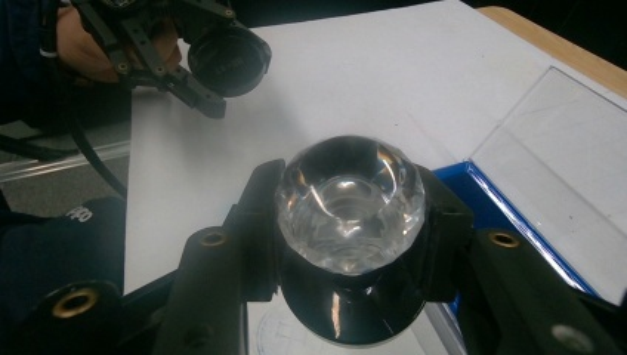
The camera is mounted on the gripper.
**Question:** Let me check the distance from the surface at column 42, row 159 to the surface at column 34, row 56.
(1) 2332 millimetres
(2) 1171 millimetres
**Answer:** (2) 1171 millimetres

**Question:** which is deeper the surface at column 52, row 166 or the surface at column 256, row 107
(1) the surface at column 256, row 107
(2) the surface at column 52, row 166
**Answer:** (2) the surface at column 52, row 166

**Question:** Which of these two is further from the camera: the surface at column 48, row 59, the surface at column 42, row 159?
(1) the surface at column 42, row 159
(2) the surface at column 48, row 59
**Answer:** (1) the surface at column 42, row 159

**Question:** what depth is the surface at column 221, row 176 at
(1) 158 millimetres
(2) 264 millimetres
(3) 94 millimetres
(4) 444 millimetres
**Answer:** (2) 264 millimetres

